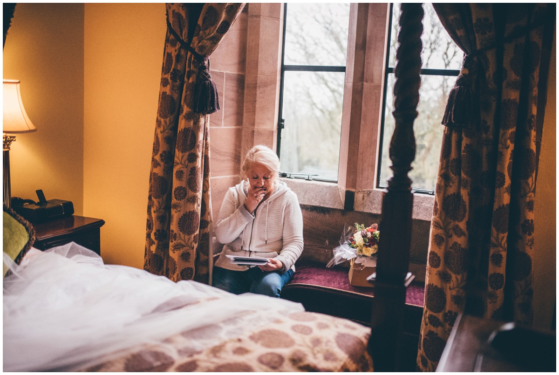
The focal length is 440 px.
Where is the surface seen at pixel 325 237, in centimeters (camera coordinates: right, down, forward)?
(31, 34, 292)

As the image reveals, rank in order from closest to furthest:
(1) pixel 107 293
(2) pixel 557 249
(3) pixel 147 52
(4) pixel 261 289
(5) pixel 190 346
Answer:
(5) pixel 190 346, (1) pixel 107 293, (2) pixel 557 249, (4) pixel 261 289, (3) pixel 147 52

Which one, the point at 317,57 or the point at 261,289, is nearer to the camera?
the point at 261,289

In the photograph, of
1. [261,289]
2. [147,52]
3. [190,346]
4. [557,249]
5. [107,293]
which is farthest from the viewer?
[147,52]

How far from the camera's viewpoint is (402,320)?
152 cm

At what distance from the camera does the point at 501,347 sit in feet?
3.78

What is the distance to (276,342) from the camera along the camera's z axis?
48.3 inches

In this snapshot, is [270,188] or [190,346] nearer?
[190,346]

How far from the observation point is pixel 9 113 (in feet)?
7.70

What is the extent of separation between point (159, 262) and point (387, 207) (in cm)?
164

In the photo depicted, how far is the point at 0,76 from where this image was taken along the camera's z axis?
2312 mm

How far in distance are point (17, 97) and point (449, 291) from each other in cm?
244

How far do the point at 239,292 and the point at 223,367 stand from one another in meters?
1.37

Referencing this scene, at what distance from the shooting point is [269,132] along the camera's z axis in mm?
3033

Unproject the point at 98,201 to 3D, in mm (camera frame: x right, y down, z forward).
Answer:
(-1310, 105, 3152)

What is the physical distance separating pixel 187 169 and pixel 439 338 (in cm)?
160

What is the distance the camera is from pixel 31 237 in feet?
5.62

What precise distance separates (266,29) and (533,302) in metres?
2.22

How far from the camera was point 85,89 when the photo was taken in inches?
121

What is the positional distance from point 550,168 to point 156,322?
1852 mm

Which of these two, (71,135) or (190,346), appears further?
(71,135)

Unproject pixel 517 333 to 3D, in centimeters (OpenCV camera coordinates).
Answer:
(64, 39, 116)

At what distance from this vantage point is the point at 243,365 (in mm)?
1110
